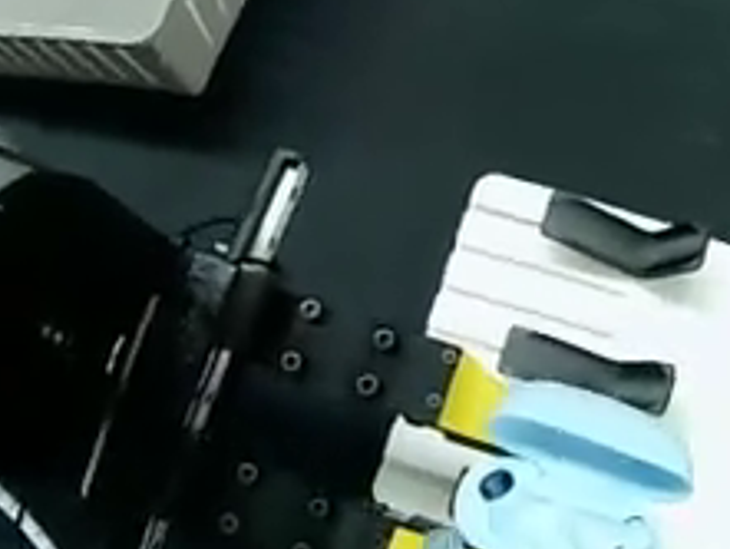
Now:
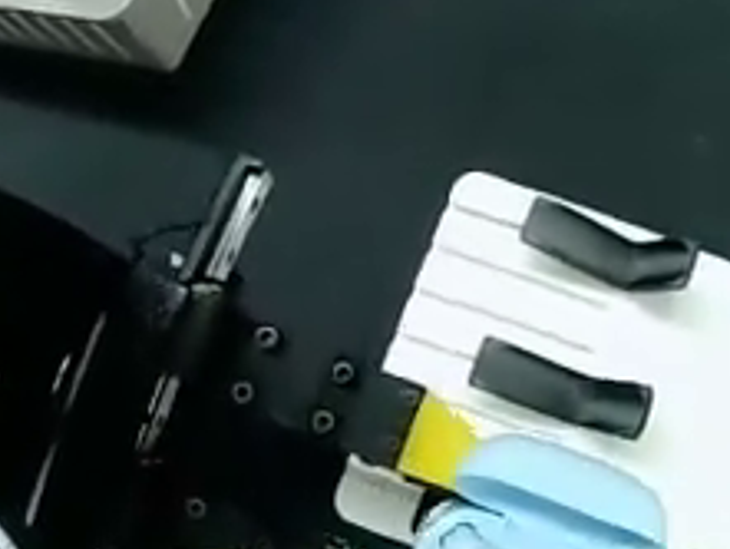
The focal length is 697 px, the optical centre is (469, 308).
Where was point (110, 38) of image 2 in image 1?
[137, 63]
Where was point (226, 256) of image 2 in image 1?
[268, 241]
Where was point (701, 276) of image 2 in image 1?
[714, 260]
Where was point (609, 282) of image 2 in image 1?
[626, 271]
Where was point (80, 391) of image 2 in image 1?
[134, 369]
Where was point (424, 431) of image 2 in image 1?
[462, 388]
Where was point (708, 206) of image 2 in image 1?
[719, 198]
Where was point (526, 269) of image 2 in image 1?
[547, 262]
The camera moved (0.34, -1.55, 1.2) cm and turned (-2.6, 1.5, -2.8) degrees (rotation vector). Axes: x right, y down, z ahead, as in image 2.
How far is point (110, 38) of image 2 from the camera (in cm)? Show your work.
In image 1: (137, 63)
Lens distortion: too large to triangulate
Depth by eye ≈ 29.0 cm
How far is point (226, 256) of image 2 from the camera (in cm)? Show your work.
In image 1: (268, 241)
Lens distortion: too large to triangulate
Depth by eye ≈ 16.9 cm
